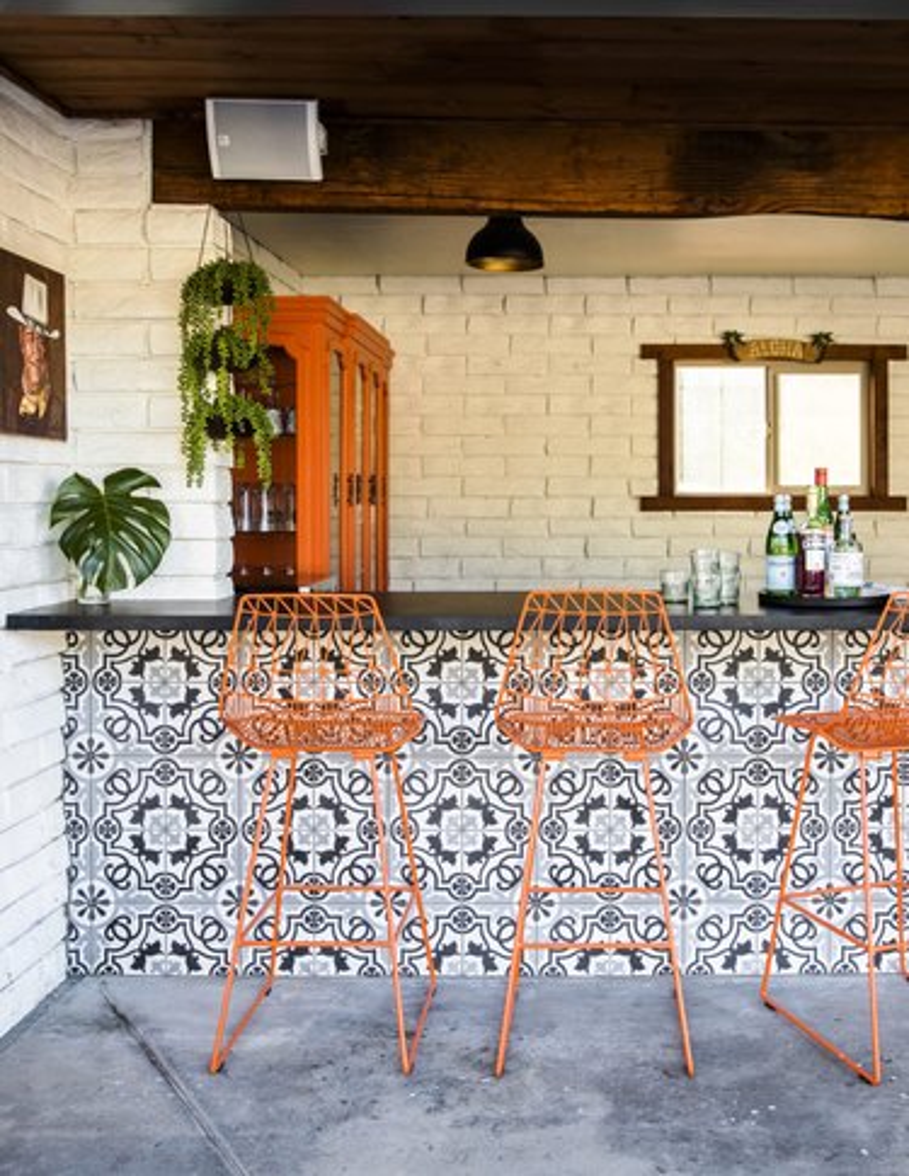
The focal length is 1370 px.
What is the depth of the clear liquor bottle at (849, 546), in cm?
375.5
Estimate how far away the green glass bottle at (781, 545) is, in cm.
387.2
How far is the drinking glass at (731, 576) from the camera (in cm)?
371.5
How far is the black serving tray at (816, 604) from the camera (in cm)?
368.4
